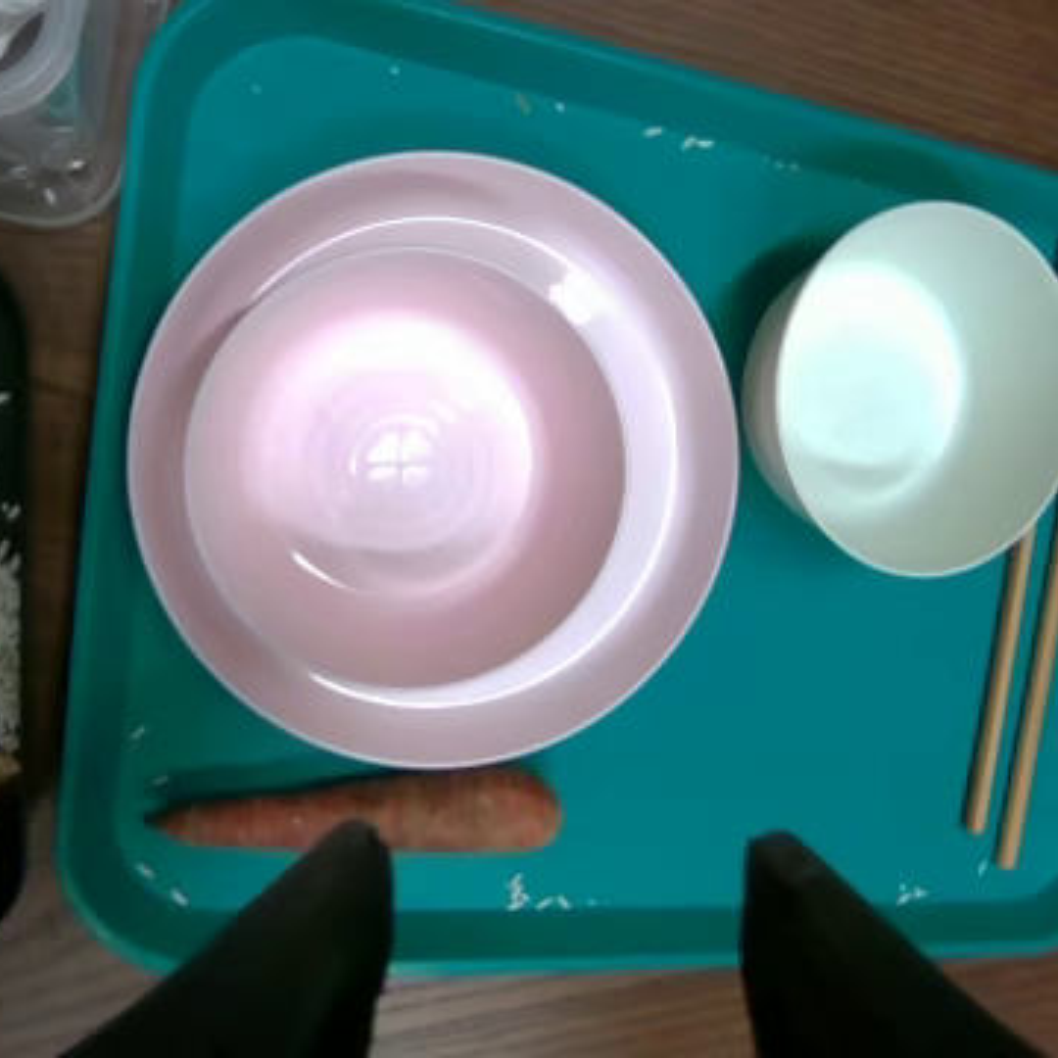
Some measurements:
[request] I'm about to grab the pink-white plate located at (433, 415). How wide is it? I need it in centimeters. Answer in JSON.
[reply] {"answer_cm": 18.6}
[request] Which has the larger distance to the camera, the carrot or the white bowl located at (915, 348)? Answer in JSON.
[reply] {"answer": "white bowl"}
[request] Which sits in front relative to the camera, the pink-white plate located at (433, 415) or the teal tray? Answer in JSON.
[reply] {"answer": "pink-white plate"}
